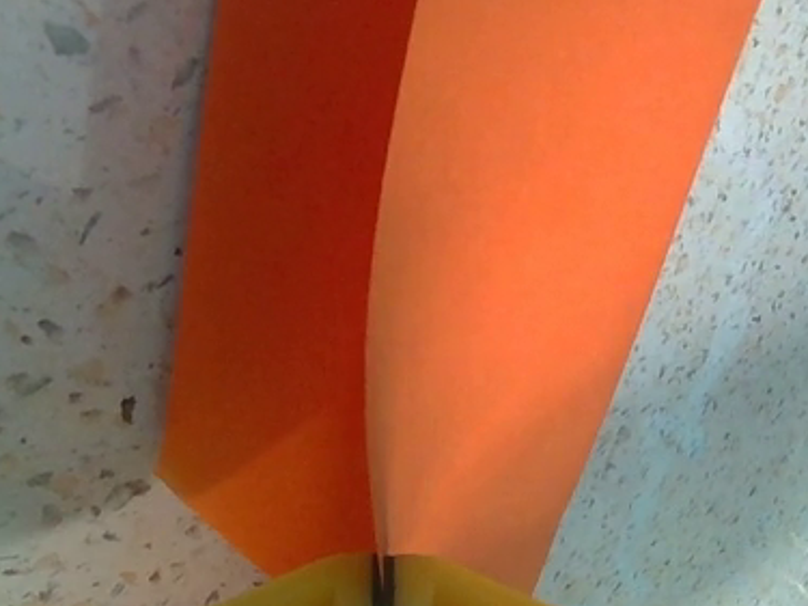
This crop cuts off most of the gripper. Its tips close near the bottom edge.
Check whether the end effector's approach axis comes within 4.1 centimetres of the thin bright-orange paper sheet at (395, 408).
yes
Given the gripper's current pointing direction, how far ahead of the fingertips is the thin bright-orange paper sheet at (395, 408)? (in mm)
11
